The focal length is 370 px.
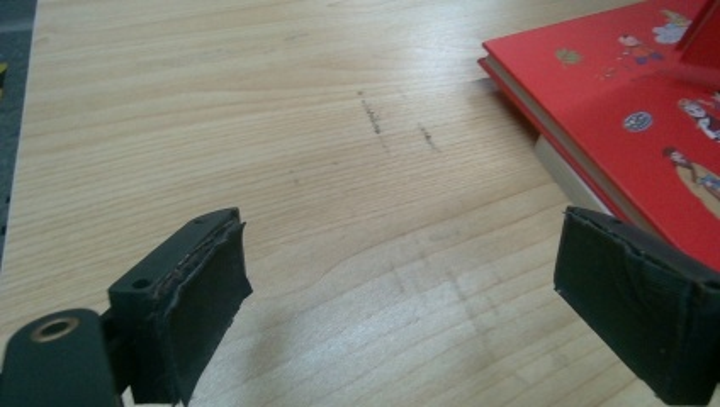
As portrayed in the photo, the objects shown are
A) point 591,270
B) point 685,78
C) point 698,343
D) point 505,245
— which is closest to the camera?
point 698,343

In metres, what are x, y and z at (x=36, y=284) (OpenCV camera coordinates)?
(-0.113, 0.028, 0.127)

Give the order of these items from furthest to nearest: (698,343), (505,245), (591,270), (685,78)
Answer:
(685,78) → (505,245) → (591,270) → (698,343)

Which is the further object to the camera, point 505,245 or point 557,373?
point 505,245

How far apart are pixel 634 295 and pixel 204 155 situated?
0.155 metres

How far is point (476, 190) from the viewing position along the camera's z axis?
0.157m

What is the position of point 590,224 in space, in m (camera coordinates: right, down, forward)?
(0.052, 0.005, 0.084)

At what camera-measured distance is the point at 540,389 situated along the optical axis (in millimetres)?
116

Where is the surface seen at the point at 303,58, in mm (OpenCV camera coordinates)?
(-31, -79, 199)

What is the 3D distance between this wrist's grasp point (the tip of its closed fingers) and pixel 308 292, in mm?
40

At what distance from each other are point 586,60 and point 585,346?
130 mm

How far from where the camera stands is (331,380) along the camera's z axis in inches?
4.53

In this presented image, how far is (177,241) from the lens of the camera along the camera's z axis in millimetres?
75

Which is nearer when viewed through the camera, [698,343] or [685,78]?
[698,343]

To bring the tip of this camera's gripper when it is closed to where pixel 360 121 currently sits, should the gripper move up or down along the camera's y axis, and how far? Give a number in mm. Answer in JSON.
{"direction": "up", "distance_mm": 47}

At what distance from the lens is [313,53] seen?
201mm

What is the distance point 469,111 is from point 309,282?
0.378 feet

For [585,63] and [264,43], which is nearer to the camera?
[585,63]

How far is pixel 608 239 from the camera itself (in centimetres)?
7.8

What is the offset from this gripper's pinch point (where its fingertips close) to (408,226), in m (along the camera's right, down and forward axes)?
(0.009, 0.001, 0.032)

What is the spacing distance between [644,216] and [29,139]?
0.249 meters

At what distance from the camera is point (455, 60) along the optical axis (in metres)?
0.204

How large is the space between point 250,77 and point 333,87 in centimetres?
4.3

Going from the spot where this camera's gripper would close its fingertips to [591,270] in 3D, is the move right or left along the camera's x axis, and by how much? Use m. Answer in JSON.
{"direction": "right", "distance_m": 0.043}

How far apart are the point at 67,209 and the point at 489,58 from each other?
0.195 m

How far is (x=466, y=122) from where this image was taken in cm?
17.8

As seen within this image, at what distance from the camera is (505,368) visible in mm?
119
